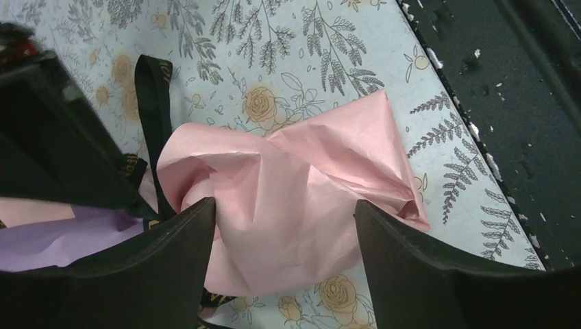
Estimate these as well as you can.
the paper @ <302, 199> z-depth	5.4 in
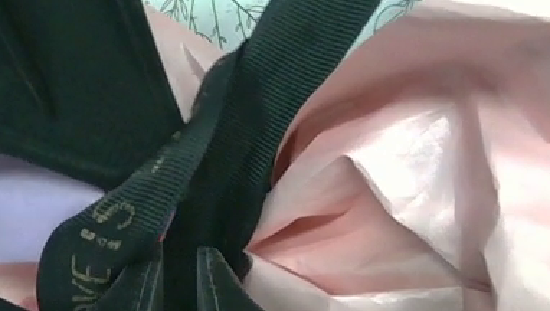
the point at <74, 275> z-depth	5.2 in
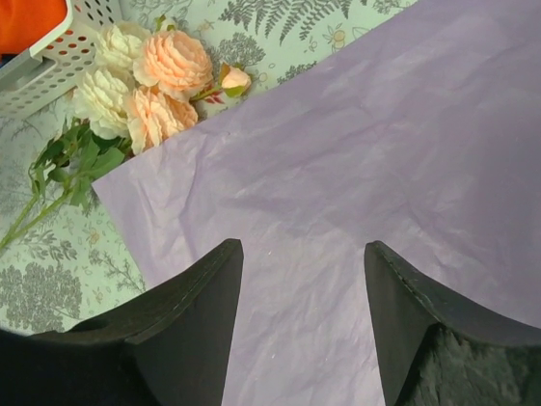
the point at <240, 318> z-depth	15.2 in
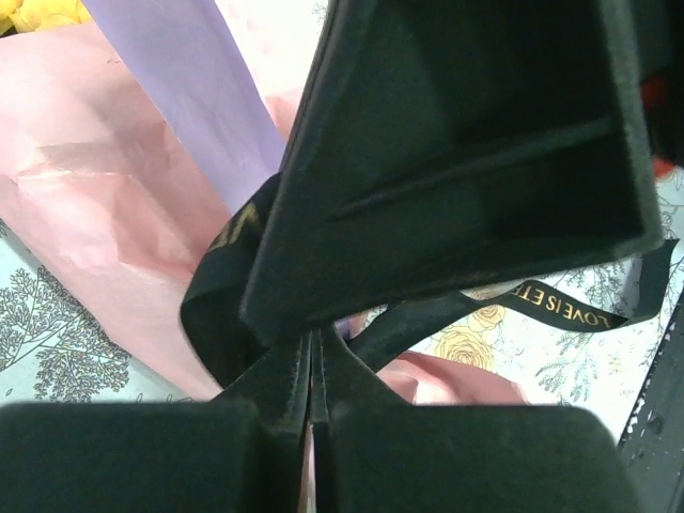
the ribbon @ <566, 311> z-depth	12.6 in
